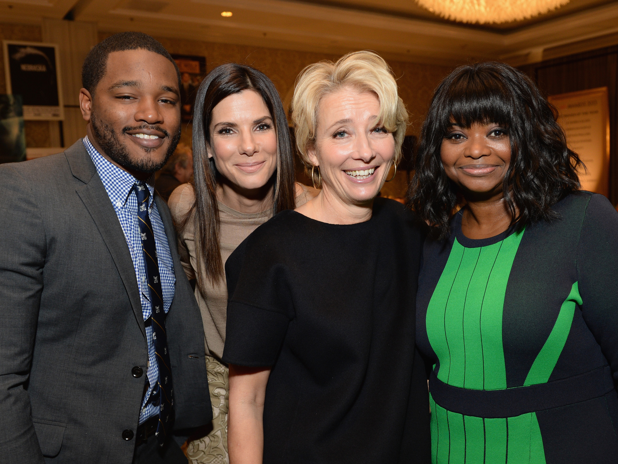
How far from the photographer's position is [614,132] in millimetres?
8624

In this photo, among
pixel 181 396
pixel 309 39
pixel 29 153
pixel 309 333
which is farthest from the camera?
pixel 309 39

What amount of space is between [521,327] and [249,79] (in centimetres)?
123

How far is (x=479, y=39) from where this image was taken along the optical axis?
8589mm

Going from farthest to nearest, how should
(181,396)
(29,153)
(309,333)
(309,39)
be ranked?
(309,39) → (29,153) → (181,396) → (309,333)

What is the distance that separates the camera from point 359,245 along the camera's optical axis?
4.82ft

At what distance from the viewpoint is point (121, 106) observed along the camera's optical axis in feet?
4.98

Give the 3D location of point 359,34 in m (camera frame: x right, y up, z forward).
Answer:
(0.80, 3.11, 7.91)

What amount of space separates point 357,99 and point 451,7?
5122mm

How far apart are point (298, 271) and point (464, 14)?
557 centimetres

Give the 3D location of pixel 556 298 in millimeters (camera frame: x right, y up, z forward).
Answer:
(642, -171, 1305)

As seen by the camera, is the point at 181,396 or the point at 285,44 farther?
the point at 285,44

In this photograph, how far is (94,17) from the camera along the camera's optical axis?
21.2ft

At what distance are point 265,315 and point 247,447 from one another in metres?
0.38

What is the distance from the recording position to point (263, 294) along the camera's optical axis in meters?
1.33

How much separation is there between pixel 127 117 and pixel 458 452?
53.9 inches

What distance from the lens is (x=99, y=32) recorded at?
6.88m

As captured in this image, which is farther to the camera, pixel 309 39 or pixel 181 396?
pixel 309 39

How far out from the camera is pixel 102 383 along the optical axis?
1375mm

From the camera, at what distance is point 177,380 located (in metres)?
1.66

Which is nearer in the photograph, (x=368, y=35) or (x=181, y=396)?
(x=181, y=396)

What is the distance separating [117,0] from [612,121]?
801 cm

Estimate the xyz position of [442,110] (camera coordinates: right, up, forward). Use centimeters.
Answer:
(39, 36, 147)
